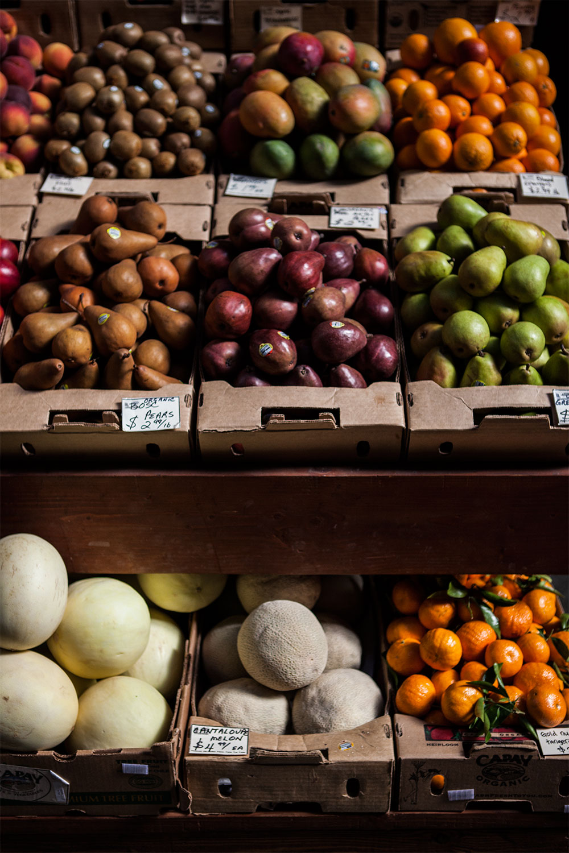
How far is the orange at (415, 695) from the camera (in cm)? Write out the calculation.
Opposite edges: (415, 674), (415, 716)
Real size ≈ 9.6 cm
Size in pixels = 716 - 674 = 42 px
Focal length ≈ 630 px
Depth = focal length * real size / size in pixels = 630 * 9.6 / 42 = 144.0 cm
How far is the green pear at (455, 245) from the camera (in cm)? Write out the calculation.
Opposite edges: (442, 231), (467, 256)
Real size ≈ 9.0 cm
Size in pixels = sqrt((467 - 442)^2 + (256 - 231)^2) = 35 px
Depth = focal length * real size / size in pixels = 630 * 9.0 / 35 = 162.0 cm
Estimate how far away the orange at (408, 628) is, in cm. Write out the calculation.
Opposite edges: (385, 634), (426, 631)
Real size ≈ 10.3 cm
Size in pixels = sqrt((426 - 385)^2 + (634 - 631)^2) = 41 px
Depth = focal length * real size / size in pixels = 630 * 10.3 / 41 = 158.3 cm
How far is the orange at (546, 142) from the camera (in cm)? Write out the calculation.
Opposite edges: (528, 141), (561, 147)
Real size ≈ 10.2 cm
Size in pixels = sqrt((561 - 528)^2 + (147 - 141)^2) = 34 px
Depth = focal length * real size / size in pixels = 630 * 10.2 / 34 = 189.0 cm
